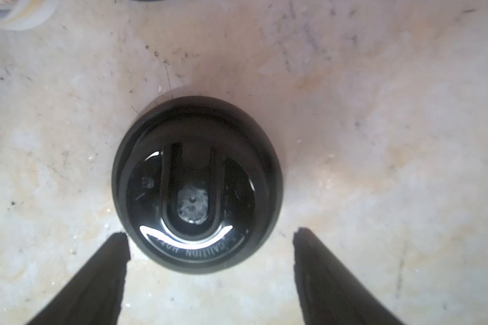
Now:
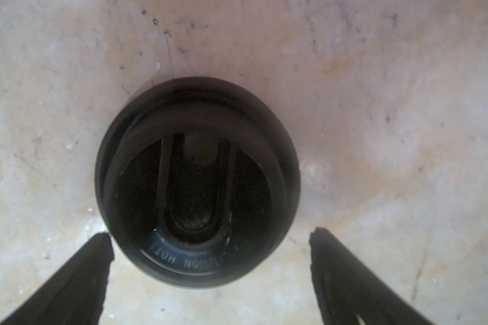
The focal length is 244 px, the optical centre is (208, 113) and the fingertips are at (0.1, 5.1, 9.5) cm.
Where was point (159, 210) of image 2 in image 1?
[163, 209]
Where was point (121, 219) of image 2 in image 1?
[133, 217]
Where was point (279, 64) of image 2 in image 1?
[259, 82]
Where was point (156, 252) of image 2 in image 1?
[162, 243]
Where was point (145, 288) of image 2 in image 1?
[156, 280]
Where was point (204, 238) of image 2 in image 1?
[201, 230]
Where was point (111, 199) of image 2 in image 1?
[124, 202]
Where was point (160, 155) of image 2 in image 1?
[161, 162]
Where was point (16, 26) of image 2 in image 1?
[48, 64]
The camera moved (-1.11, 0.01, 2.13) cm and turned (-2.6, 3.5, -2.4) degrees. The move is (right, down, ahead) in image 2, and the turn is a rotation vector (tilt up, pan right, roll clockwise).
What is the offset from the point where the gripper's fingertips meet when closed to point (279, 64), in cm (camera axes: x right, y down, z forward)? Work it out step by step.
Match in image 1: (259, 82)
Lens distortion: small
Corrected for the turn = (259, 82) rotated by (2.6, -3.5, 2.4) degrees = (245, 73)
Shift in x = 245 − 279 = -34 px
Pixels from centre = 245 − 208 = 37 px
Depth = (focal length × move right − pixels from centre × move ahead) ÷ shift = (244 × (-1.11) − 37 × 2.13) ÷ (-34) = (-270.84 − 78.81) ÷ (-34) = -349.65 ÷ (-34) = 10.3 cm
Right of the camera ≈ 3.0 cm
Down from the camera ≈ -1.9 cm
Offset = (right, down, depth) − fingertips = (3.0, -1.9, 10.3) − (0.1, 5.1, 9.5) = (2.9, -7.0, 0.8) cm
Between the fingers? no
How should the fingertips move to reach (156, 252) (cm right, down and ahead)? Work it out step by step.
Match in image 1: (162, 243)
Lens distortion: small
Corrected for the turn = (162, 243) rotated by (2.6, -3.5, 2.4) degrees = (142, 228)
Shift in y = 228 − 252 = -24 px
Pixels from centre = 228 − 113 = 115 px
Depth = (focal length × move down − pixels from centre × move ahead) ÷ shift = (244 × 0.01 − 115 × 2.13) ÷ (-24) = (2.44 − 244.95) ÷ (-24) = -242.51 ÷ (-24) = 10.1 cm
Right of the camera ≈ -2.1 cm
Down from the camera ≈ 5.4 cm
Offset = (right, down, depth) − fingertips = (-2.1, 5.4, 10.1) − (0.1, 5.1, 9.5) = (-2.2, 0.3, 0.6) cm
Between the fingers? maybe
